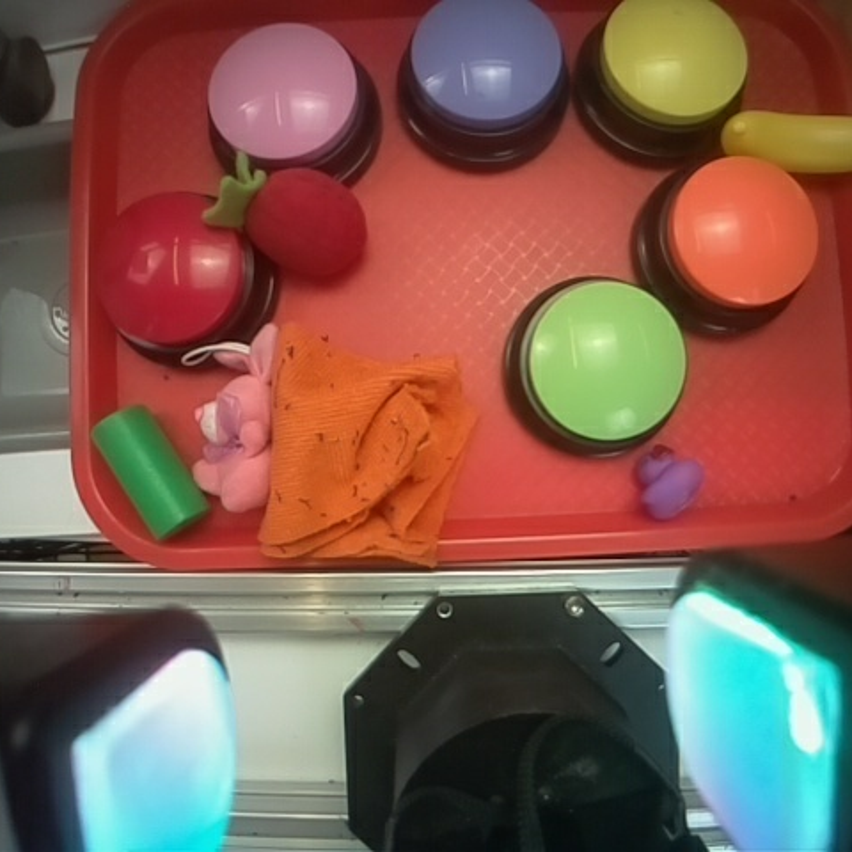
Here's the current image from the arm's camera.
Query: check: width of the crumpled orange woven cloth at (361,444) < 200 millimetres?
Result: Yes.
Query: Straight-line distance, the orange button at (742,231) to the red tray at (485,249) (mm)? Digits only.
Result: 123
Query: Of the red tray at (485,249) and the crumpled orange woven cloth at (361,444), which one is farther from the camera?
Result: red tray
